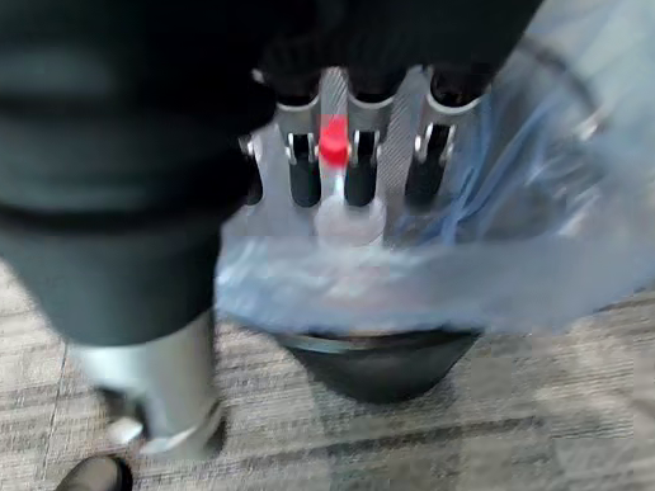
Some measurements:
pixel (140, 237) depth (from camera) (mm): 73
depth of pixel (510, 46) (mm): 81
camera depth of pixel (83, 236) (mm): 70
